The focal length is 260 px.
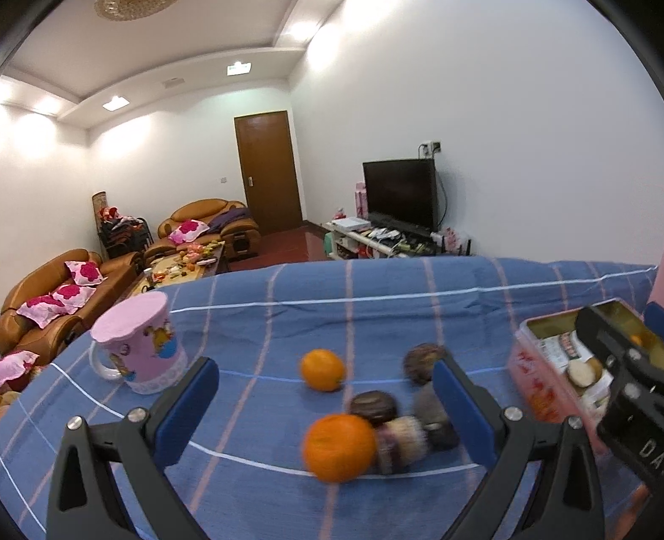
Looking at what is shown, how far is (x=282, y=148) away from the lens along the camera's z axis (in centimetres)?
393.9

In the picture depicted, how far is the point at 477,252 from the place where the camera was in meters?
1.319

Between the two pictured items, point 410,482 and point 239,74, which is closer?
point 410,482

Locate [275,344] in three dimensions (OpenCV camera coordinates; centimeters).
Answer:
(-6.0, 7.9, 26.4)

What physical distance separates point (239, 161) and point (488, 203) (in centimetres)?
371.4

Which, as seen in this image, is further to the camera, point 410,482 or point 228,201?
point 228,201

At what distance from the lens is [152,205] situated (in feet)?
10.817

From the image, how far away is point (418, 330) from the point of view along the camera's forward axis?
24.2 centimetres

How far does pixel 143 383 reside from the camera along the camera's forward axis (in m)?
0.196

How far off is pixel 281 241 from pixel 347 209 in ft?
4.294

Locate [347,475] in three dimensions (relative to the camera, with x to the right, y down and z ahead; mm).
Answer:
(10, 120, 117)

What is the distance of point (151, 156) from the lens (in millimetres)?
3083

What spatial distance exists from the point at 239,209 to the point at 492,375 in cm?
357.8

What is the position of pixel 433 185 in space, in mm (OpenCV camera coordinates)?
(590, -496, 1368)

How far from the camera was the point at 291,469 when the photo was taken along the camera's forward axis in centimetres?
13.6

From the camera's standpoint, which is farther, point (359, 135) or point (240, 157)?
point (240, 157)

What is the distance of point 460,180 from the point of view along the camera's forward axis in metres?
1.313

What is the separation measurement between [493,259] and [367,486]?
27.6 centimetres

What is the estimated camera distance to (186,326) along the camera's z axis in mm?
300

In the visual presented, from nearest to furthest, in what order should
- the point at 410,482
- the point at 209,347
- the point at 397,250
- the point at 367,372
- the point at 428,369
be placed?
the point at 410,482 < the point at 428,369 < the point at 367,372 < the point at 209,347 < the point at 397,250

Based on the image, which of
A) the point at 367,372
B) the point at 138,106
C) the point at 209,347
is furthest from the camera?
the point at 138,106

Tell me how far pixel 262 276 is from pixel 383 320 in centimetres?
15.5

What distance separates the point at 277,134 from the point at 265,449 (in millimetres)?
4464
